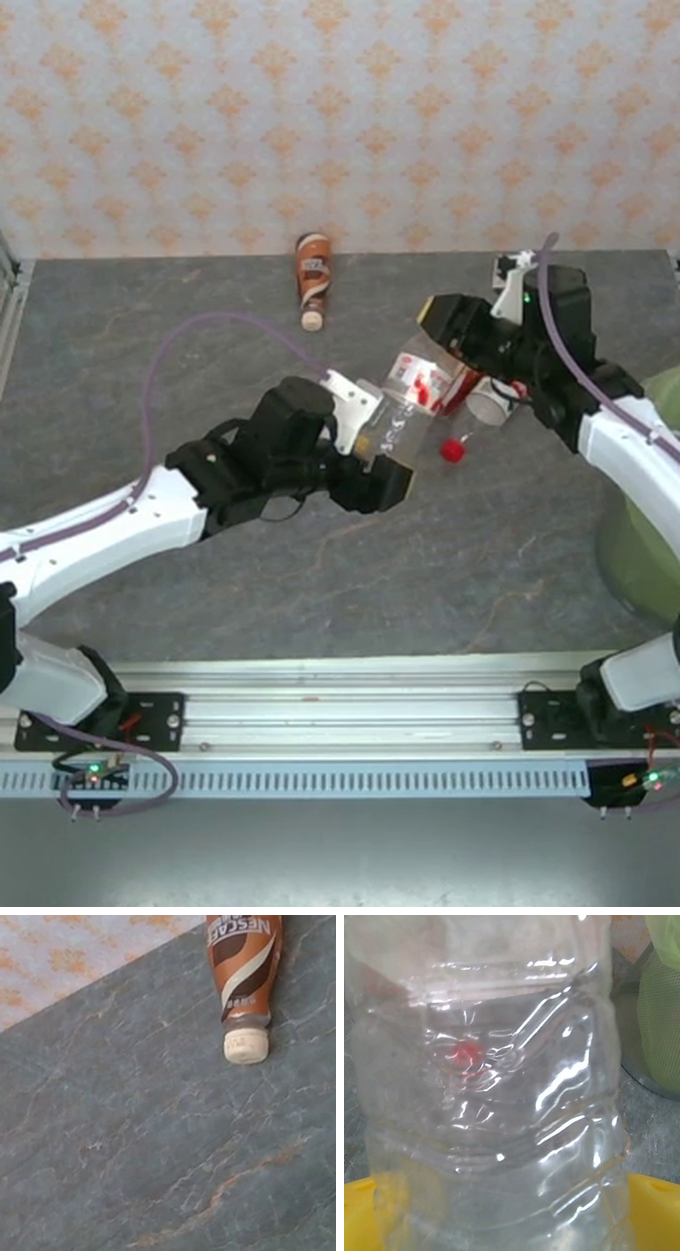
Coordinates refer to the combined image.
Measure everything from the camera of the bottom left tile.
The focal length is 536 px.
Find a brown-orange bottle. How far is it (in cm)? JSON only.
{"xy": [243, 934], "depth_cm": 40.1}
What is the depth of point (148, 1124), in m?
0.490
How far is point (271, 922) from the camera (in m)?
0.406
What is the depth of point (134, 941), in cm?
58.9
